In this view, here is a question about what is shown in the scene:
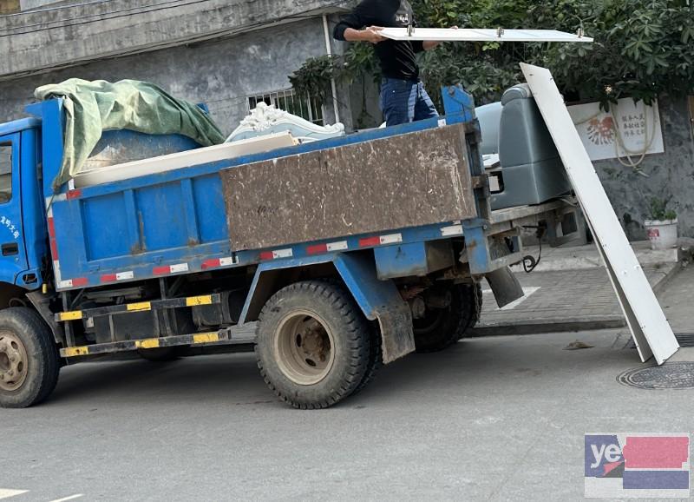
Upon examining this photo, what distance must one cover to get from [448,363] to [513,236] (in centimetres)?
155

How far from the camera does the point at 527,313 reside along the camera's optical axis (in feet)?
29.8

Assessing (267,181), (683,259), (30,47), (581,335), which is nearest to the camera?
(267,181)

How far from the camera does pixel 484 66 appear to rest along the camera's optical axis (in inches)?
495

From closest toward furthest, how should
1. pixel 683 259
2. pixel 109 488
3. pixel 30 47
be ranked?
pixel 109 488 → pixel 683 259 → pixel 30 47

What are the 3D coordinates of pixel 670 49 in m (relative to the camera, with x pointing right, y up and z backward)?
(4.22, 2.62, -11.23)

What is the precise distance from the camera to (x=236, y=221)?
21.9ft

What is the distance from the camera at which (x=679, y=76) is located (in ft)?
38.1

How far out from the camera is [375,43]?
7039 millimetres

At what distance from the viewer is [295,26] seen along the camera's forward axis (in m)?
14.2

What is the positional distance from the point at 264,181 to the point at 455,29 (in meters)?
1.93

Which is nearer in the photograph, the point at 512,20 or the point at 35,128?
the point at 35,128

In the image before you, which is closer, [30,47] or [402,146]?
[402,146]

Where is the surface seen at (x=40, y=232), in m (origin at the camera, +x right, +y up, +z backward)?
(-2.75, 0.17, -7.72)

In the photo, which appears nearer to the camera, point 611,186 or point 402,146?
point 402,146

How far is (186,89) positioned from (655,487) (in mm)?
12469

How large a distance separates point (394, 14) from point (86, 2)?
10318 mm

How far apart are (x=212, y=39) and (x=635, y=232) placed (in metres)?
7.64

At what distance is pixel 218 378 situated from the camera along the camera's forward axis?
8445mm

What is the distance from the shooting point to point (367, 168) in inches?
244

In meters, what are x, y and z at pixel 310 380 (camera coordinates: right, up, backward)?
(-0.28, -1.00, -6.61)

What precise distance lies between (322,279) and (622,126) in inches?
296

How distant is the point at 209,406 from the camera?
23.7ft
